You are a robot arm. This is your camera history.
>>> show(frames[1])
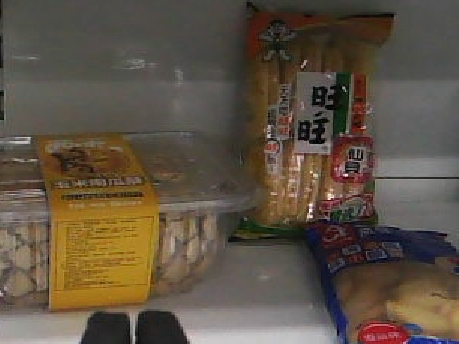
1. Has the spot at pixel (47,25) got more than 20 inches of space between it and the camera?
Yes.
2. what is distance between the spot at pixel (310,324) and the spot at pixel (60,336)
7.0 inches.
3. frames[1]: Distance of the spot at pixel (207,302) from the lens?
21.8 inches.
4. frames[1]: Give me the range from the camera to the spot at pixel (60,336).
19.6 inches.
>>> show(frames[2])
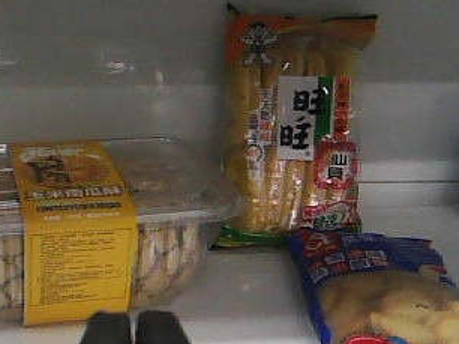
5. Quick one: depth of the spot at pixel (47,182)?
20.2 inches.
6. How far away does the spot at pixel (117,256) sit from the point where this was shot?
19.4 inches.
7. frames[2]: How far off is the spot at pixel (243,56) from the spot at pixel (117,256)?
9.1 inches.
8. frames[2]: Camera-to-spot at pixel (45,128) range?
26.0 inches.
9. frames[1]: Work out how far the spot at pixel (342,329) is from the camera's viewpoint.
20.2 inches.
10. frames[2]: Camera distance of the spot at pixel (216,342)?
19.9 inches.
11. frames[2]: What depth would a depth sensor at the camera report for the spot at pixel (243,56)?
25.1 inches.
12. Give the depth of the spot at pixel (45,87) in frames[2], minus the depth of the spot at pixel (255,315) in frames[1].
4.1 inches.
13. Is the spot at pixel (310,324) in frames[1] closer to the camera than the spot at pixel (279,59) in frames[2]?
Yes.
